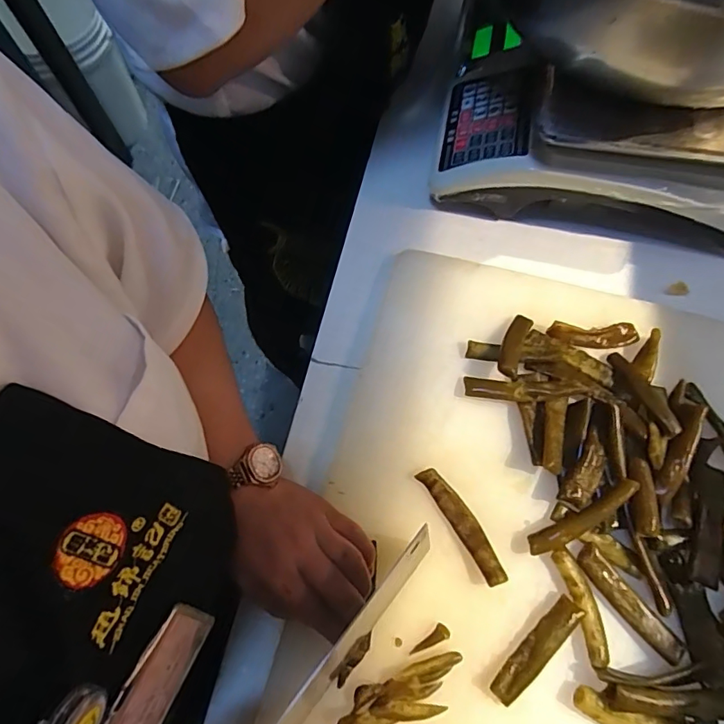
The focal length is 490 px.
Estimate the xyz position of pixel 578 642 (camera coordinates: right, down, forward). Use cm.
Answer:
(15.8, 20.4, 35.3)

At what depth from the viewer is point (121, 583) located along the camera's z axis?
0.757ft

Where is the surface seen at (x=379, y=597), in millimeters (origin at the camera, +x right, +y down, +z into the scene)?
(12, 171, 352)

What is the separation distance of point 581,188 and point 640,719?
41.4 centimetres

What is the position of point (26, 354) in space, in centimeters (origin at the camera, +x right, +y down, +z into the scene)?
(-13.1, -0.3, 18.9)

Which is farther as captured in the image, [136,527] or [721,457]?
[721,457]

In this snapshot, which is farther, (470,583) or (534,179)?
(534,179)

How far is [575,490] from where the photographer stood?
1.213 ft

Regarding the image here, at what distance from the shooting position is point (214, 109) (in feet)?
1.597

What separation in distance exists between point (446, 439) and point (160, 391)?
0.786 feet

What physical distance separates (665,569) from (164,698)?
0.353 m

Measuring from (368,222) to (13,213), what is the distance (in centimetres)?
36.2

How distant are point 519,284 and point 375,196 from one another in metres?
0.186

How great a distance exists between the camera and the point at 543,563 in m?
0.366

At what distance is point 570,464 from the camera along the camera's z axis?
386 mm

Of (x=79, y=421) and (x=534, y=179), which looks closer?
(x=79, y=421)

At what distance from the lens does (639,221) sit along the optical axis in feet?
1.551

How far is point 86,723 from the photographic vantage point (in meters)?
0.203

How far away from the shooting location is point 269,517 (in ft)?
1.139

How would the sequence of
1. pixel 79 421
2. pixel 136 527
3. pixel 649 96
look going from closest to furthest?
pixel 79 421 < pixel 136 527 < pixel 649 96

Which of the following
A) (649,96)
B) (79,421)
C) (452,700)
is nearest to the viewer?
(79,421)

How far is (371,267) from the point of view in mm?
482

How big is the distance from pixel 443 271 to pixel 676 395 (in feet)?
0.740
